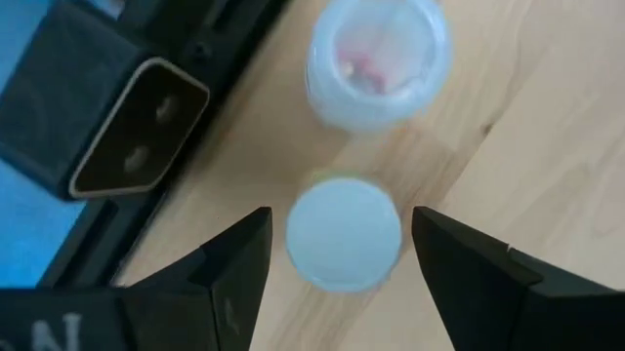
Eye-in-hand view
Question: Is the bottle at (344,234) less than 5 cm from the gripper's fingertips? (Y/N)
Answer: Y

